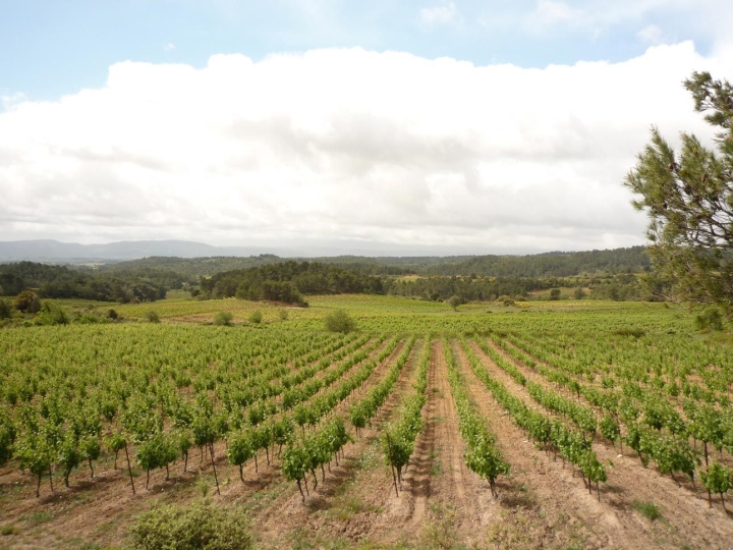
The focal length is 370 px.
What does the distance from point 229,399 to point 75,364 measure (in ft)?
61.7

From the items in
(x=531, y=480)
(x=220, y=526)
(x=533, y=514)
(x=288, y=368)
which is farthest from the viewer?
(x=288, y=368)

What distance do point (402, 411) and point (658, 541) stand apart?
8.42 m

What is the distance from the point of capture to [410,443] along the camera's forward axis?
11.9 m

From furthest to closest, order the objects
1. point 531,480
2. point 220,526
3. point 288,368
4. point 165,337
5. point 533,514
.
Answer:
point 165,337 → point 288,368 → point 531,480 → point 533,514 → point 220,526

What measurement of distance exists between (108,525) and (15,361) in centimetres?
2893

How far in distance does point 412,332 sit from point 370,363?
25.7 meters

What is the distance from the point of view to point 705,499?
9.77m

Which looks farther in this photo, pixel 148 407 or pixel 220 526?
pixel 148 407

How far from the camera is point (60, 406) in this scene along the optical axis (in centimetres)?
1682

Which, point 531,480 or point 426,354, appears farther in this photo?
point 426,354

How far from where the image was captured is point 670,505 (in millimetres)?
9589

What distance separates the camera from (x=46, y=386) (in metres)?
22.5

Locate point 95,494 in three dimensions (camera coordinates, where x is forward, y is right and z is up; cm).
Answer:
(1149, -841, -682)

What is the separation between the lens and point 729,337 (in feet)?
127

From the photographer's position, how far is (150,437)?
12365 mm

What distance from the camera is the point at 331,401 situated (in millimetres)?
18075

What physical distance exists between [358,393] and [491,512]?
14.0 meters

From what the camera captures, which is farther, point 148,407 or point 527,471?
point 148,407

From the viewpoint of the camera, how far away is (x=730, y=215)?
10.4 metres

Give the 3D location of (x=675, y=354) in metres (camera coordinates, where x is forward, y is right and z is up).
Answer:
(31.39, 25.99, -6.79)

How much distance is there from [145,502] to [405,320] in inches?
2337

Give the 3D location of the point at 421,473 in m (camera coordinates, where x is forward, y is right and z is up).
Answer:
(12.20, 1.82, -6.52)
